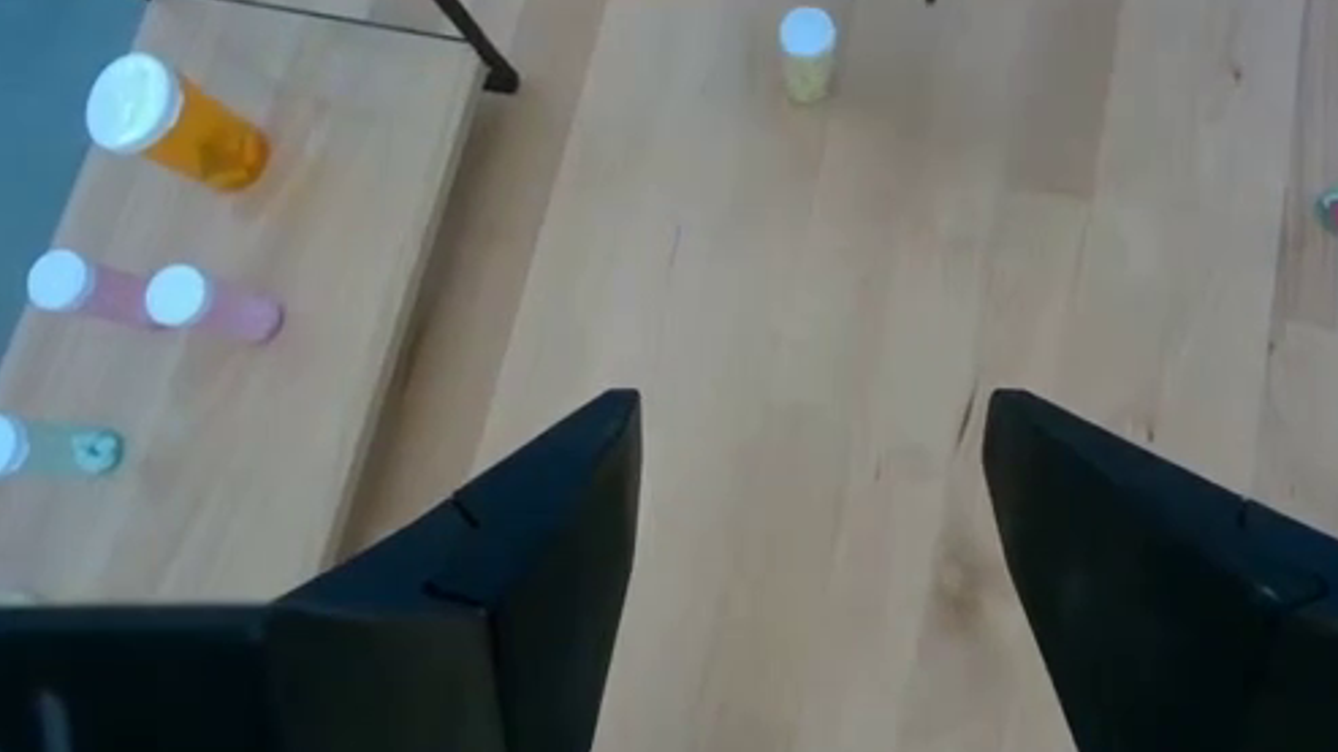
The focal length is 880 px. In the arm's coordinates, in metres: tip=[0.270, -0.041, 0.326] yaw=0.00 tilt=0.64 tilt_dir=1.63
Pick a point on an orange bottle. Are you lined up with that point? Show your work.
Orange bottle: pixel (158, 118)
Going straight down, the gripper lands at: (784, 524)
Gap right in the image ≈ -0.270 m
Gap up in the image ≈ 0.168 m
Image right, in the arm's axes = (cos(yaw), sin(yaw)) = (cos(0.00), sin(0.00)) = (1.000, 0.000)
Image up, in the arm's axes = (-sin(yaw), cos(yaw)) = (0.000, 1.000)
Move = gap right × image right + gap up × image up = -0.270 × (1.000, 0.000) + 0.168 × (0.000, 1.000) = (-0.270, 0.168) m
Goal = tip + move = (0.270, -0.041) + (-0.270, 0.168) = (0.000, 0.127) m
Distance to move = √((-0.270)² + 0.168²) = 0.318 m
Lined up (within 0.02 m)? 0.318 ≥ 0.02, so no
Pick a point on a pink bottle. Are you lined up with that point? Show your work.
Pink bottle: pixel (194, 302)
Going straight down, the gripper lands at: (784, 524)
Gap right in the image ≈ -0.250 m
Gap up in the image ≈ 0.089 m
Image right, in the arm's axes = (cos(yaw), sin(yaw)) = (cos(0.00), sin(0.00)) = (1.000, 0.000)
Image up, in the arm's axes = (-sin(yaw), cos(yaw)) = (0.000, 1.000)
Move = gap right × image right + gap up × image up = -0.250 × (1.000, 0.000) + 0.089 × (0.000, 1.000) = (-0.250, 0.089) m
Goal = tip + move = (0.270, -0.041) + (-0.250, 0.089) = (0.020, 0.048) m
Distance to move = √((-0.250)² + 0.089²) = 0.265 m
Lined up (within 0.02 m)? 0.265 ≥ 0.02, so no
